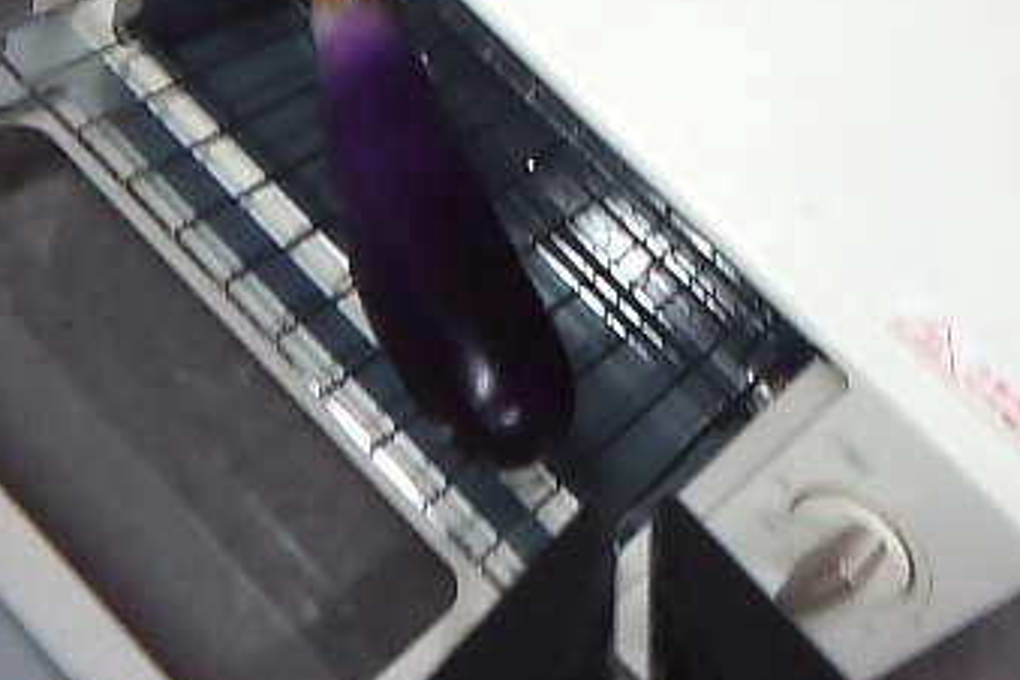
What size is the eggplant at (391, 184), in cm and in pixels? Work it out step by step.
Physical size ~ 16.1 cm
Edges: (313, 29), (531, 461)
Size in the image = sqrt((531 - 313)**2 + (461 - 29)**2) = 484 px
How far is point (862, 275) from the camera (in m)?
0.348
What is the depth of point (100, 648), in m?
0.380
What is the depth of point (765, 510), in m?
0.373
